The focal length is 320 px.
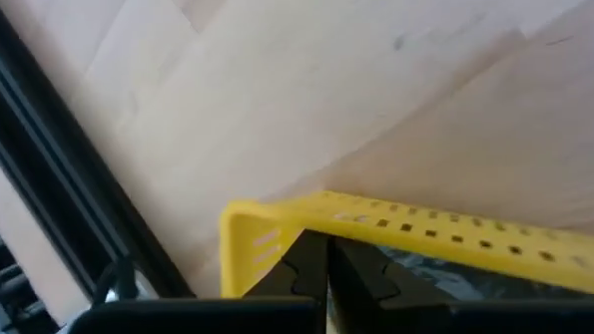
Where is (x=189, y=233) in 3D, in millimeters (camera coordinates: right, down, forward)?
(-69, 43, 205)

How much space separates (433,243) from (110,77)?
20.4 centimetres

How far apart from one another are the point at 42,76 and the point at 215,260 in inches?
7.25

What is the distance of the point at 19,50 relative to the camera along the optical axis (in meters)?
0.231

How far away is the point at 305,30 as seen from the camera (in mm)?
137

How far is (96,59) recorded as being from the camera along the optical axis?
0.657ft

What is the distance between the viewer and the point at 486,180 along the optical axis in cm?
12.1

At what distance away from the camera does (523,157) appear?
11.4 centimetres

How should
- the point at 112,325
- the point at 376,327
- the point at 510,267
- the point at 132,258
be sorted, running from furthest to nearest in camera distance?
the point at 132,258, the point at 510,267, the point at 376,327, the point at 112,325

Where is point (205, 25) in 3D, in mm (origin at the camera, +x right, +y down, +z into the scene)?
(-45, -69, 158)

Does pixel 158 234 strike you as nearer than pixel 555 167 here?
No

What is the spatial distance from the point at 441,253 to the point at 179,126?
0.151m

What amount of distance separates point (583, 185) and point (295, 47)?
0.118 metres

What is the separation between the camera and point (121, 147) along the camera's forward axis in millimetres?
212

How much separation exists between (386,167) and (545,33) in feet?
0.224

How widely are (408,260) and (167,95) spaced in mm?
151

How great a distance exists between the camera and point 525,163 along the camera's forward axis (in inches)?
4.49

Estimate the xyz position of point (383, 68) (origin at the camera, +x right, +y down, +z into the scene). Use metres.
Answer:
(0.034, -0.038, 0.127)

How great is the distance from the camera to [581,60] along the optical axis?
0.330ft

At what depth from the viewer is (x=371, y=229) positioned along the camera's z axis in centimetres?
9.1

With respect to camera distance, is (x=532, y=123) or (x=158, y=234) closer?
(x=532, y=123)

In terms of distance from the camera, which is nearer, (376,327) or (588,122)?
(376,327)

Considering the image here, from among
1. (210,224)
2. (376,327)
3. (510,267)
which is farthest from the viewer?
(210,224)
